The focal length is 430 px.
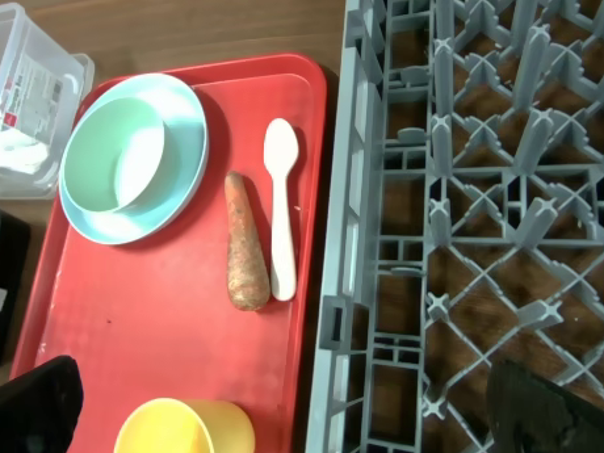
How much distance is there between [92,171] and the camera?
426 mm

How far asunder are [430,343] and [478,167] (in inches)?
5.13

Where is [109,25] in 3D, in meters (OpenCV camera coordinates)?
(-0.243, -0.254, 0.523)

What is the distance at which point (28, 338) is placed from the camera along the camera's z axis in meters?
0.42

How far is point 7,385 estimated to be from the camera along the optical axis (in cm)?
7.3

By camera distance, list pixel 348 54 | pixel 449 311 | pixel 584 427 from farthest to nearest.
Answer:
pixel 449 311 → pixel 348 54 → pixel 584 427

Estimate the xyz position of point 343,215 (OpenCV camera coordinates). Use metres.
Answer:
(0.024, -0.006, 0.251)

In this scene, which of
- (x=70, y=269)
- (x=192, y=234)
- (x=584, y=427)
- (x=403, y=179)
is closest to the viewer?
(x=584, y=427)

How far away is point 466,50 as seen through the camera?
35.2cm

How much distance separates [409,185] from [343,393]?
0.17 metres

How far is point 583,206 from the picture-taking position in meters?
0.28

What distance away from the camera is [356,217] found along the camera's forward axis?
0.883ft

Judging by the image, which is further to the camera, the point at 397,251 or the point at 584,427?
the point at 397,251

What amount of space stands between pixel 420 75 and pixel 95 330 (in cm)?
37.6

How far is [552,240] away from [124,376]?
365 mm

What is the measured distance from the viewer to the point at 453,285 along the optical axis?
12.12 inches

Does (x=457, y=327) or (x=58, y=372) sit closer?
(x=58, y=372)

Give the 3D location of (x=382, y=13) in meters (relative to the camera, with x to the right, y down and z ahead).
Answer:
(0.068, -0.179, 0.359)

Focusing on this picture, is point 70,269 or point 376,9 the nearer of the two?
point 376,9

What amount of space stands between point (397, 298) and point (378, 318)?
0.02 m

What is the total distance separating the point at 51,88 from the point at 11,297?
0.768ft

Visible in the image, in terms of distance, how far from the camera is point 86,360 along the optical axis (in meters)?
0.40

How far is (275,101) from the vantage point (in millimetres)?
406
